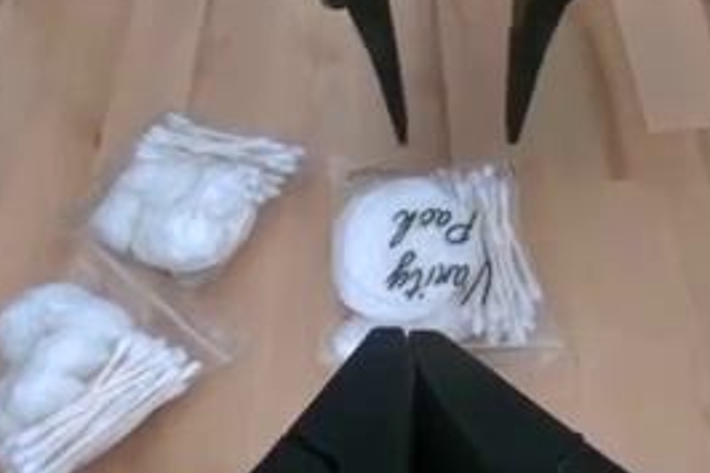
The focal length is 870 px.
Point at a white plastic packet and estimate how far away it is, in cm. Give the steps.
Position in the image: (174, 209)
Endpoints: (136, 261), (233, 134)
Apparent size = √((233 - 136)² + (261 - 134)²) = 160 px
True size ≈ 7.8 cm
Distance = focal length × true size / apparent size = 870 × 7.8 / 160 = 42.4 cm
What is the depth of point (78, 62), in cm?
50.4
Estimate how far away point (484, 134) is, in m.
0.420
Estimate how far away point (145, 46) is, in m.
0.503
